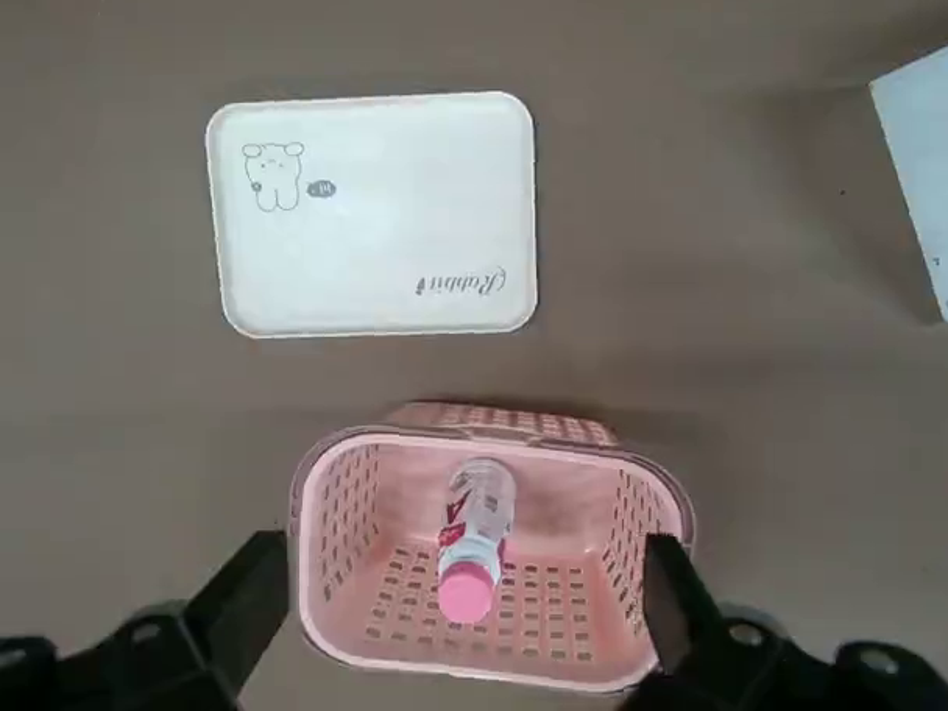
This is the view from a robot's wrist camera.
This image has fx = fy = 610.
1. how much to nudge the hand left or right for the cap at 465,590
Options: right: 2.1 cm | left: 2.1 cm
left: 2.1 cm
